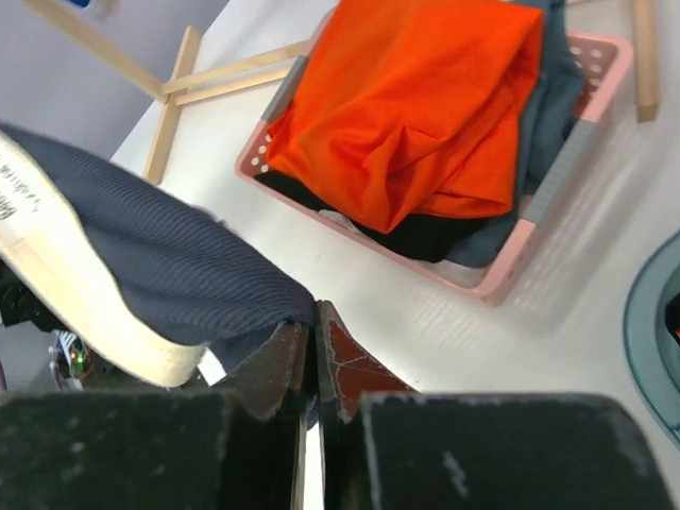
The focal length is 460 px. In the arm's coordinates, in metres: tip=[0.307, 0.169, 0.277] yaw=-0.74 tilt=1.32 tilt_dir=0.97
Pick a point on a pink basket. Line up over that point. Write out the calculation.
Pink basket: pixel (601, 52)
Where the gripper would land: (480, 389)
Error right in the picture ≈ 0.130 m
Error up in the picture ≈ 0.218 m
Picture right, in the arm's axes = (cos(yaw), sin(yaw)) = (cos(-0.74), sin(-0.74)) = (0.738, -0.674)
Picture up, in the arm's axes = (-sin(yaw), cos(yaw)) = (0.674, 0.738)
Move = error right × picture right + error up × picture up = 0.130 × (0.738, -0.674) + 0.218 × (0.674, 0.738) = (0.243, 0.073) m
Target = tip + move = (0.307, 0.169) + (0.243, 0.073) = (0.550, 0.242) m
Distance to move = √(0.243² + 0.073²) = 0.254 m
Lined up before moving (within 0.02 m)? 0.254 ≥ 0.02, so no
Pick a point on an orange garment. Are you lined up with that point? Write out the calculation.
Orange garment: pixel (395, 130)
Where the gripper would land: (480, 389)
Error right in the picture ≈ -0.019 m
Error up in the picture ≈ 0.190 m
Picture right, in the arm's axes = (cos(yaw), sin(yaw)) = (cos(-0.74), sin(-0.74)) = (0.738, -0.674)
Picture up, in the arm's axes = (-sin(yaw), cos(yaw)) = (0.674, 0.738)
Move = error right × picture right + error up × picture up = -0.019 × (0.738, -0.674) + 0.190 × (0.674, 0.738) = (0.114, 0.153) m
Target = tip + move = (0.307, 0.169) + (0.114, 0.153) = (0.421, 0.322) m
Distance to move = √(0.114² + 0.153²) = 0.191 m
Lined up (within 0.02 m)? 0.191 ≥ 0.02, so no
